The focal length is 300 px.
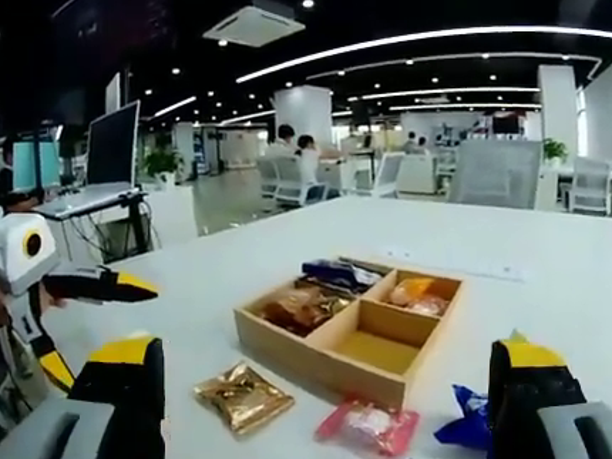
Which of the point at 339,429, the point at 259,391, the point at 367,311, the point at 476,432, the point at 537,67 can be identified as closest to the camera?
the point at 476,432

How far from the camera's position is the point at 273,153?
138.54 inches

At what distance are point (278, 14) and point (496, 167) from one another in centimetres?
280.4

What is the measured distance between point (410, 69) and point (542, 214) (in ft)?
16.462

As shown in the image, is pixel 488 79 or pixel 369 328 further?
pixel 488 79

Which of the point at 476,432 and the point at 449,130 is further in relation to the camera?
the point at 449,130

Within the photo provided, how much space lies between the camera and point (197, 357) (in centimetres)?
30.4

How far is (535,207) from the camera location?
95.1 centimetres

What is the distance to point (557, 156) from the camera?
2483 millimetres

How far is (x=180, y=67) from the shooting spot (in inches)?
171.23

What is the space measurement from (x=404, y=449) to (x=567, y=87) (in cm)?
590.5

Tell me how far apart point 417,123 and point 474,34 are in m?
1.959

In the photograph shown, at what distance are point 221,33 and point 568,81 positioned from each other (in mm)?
5543

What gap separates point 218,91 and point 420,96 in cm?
379.7

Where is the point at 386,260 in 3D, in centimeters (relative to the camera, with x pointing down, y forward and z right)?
(5.9, 55.4, 15.2)

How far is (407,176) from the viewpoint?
5.176 m

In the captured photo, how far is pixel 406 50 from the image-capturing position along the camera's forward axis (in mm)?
4203

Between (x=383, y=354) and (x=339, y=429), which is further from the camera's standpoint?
(x=383, y=354)

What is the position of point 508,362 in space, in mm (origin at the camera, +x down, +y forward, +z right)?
(45, 75, 65)

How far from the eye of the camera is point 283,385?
262mm

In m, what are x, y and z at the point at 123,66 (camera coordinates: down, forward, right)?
(-0.493, 0.710, -0.588)

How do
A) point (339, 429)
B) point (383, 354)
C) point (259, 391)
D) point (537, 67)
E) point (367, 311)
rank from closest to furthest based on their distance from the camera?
point (339, 429), point (259, 391), point (383, 354), point (367, 311), point (537, 67)

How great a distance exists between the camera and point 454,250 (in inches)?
22.15
